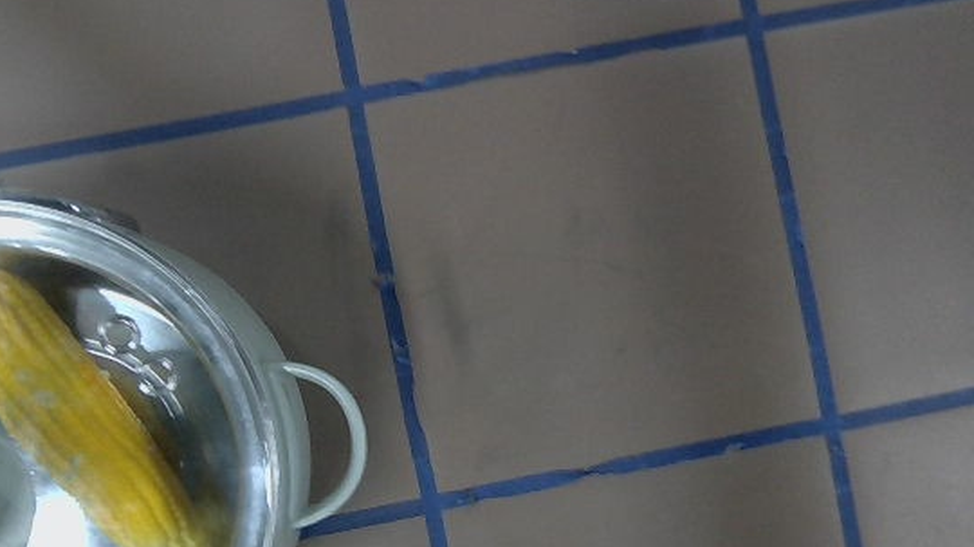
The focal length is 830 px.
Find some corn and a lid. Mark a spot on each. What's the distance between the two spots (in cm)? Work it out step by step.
Corn: at (6, 340), depth ≈ 37.5 cm
Lid: at (45, 457), depth ≈ 37.8 cm
Difference across the image ≈ 5.6 cm
Depth difference = 37.8 - 37.5 = 0.3 cm
Distance = √(difference across the image² + depth difference²) = √(5.6² + 0.3²) = 5.6 cm
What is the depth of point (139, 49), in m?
0.47
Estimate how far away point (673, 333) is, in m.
0.48
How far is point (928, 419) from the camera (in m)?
0.49
